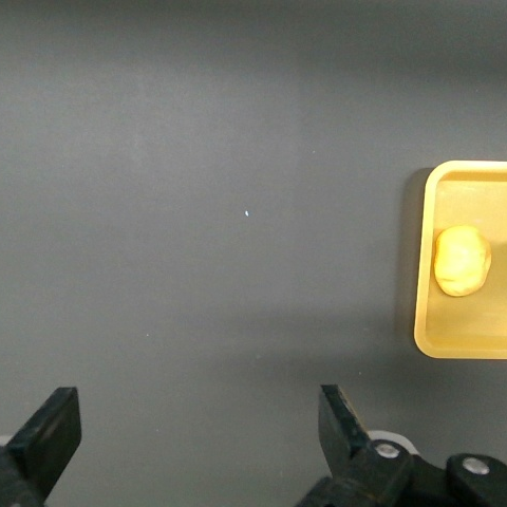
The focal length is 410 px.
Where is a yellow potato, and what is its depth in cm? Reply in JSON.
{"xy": [463, 250], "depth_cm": 51.5}
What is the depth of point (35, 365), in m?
0.593
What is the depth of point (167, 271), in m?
0.573
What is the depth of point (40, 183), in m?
0.559
